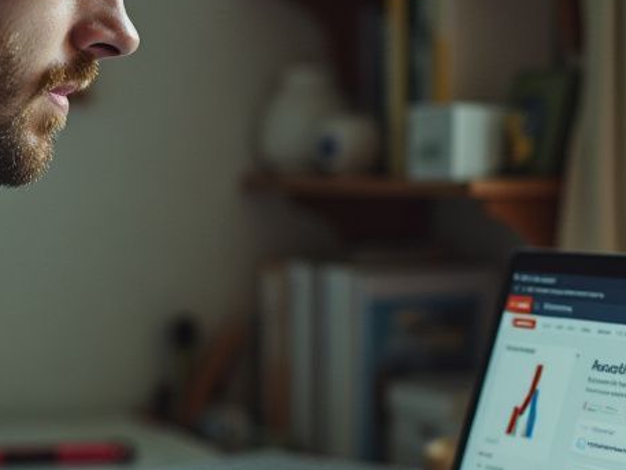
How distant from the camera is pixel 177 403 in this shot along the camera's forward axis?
240 centimetres

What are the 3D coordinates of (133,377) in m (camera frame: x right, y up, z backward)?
(-0.28, -0.22, -2.43)

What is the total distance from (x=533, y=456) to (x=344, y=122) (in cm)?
107

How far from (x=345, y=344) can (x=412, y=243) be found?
32 centimetres

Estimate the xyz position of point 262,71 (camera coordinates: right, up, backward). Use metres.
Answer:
(-0.08, 0.25, -2.46)

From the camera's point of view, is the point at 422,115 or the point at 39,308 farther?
the point at 39,308

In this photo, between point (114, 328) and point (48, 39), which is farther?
point (114, 328)

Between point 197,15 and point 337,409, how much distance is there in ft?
2.17

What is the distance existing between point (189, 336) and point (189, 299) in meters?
0.08

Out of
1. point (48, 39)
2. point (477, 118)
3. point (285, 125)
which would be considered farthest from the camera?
point (285, 125)

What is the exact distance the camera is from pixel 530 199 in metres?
1.89

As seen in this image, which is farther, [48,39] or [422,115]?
[422,115]

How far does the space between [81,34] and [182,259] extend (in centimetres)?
126

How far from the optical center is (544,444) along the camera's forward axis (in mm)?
1204

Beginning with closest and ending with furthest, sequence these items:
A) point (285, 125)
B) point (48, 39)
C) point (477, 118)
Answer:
point (48, 39) < point (477, 118) < point (285, 125)

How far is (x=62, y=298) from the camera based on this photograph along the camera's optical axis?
2.38 metres

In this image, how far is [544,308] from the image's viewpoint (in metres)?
1.27

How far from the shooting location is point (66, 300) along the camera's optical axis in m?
2.38

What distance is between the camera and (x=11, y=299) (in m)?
2.35

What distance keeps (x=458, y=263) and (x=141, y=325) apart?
51 centimetres

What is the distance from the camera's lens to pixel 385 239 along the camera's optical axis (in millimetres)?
2463

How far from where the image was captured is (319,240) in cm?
251

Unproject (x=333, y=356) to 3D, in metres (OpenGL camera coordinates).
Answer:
(0.03, -0.17, -2.17)
